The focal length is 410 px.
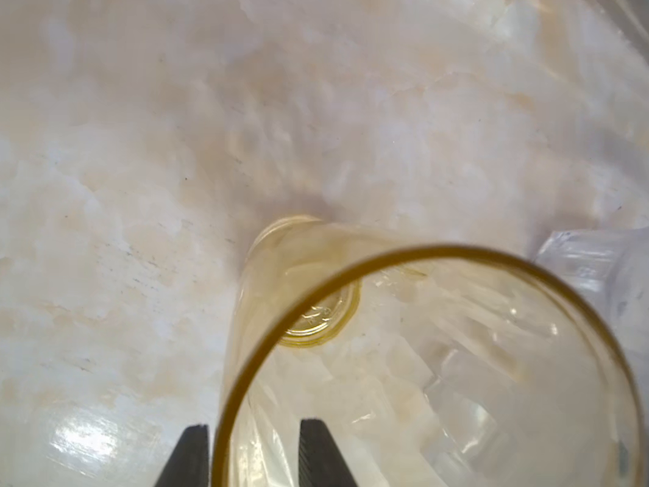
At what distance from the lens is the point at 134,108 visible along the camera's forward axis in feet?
0.598

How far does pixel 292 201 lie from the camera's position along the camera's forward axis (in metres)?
0.211

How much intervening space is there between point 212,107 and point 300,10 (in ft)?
0.217

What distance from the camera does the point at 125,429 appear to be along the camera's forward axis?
0.628 feet

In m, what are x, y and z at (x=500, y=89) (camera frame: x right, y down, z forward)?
(0.094, -0.081, 0.245)

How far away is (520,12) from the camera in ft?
0.807

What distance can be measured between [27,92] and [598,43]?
311mm

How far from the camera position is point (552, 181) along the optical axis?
25.9 cm

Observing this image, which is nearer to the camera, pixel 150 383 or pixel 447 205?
pixel 150 383

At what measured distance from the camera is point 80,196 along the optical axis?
0.581 feet

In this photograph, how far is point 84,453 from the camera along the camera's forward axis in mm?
186

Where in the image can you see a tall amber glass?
[418, 405]

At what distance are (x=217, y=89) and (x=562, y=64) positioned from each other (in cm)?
19.7

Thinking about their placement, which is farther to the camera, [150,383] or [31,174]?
[150,383]

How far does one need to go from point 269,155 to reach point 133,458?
0.157m

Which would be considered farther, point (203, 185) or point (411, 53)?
point (411, 53)

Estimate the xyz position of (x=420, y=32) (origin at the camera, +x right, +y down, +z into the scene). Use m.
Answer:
(0.049, -0.107, 0.228)

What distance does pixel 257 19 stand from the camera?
0.652ft
